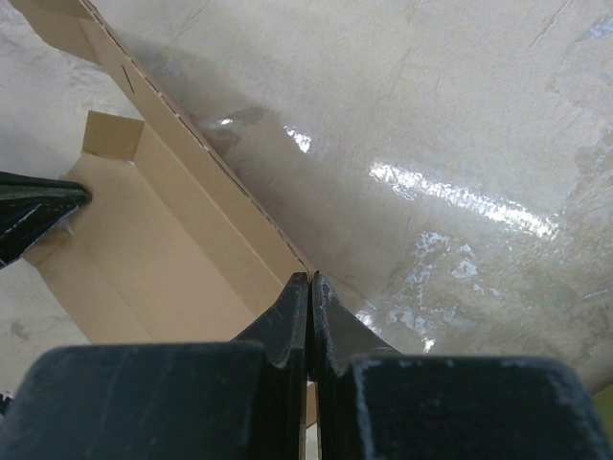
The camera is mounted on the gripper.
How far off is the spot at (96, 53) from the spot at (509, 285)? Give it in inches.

approx. 13.6 in

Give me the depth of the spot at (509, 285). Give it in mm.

approx. 260 mm

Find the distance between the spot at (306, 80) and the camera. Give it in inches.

approx. 11.1 in

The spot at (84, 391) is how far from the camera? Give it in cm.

approx. 3.1 cm

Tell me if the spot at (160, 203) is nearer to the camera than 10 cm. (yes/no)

no

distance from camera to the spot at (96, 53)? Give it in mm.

approx. 278 mm

